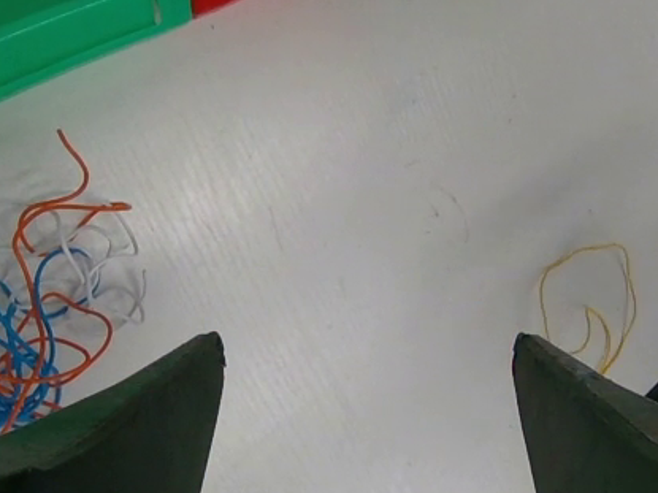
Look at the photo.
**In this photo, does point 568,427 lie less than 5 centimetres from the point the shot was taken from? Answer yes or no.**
No

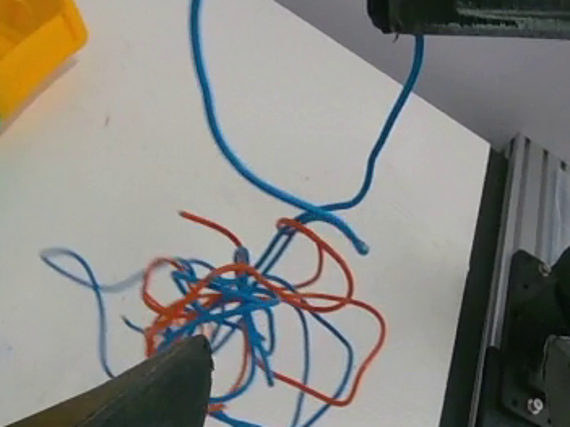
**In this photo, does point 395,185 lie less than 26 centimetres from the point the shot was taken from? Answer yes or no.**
No

